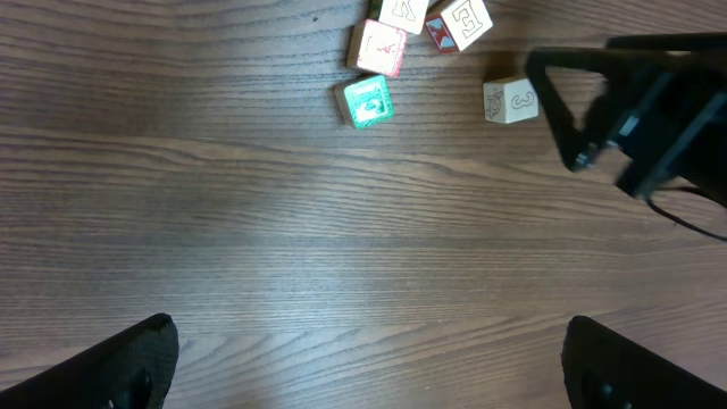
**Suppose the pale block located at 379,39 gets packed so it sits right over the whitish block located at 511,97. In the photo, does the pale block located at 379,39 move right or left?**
right

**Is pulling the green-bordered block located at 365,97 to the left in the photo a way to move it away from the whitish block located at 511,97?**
yes

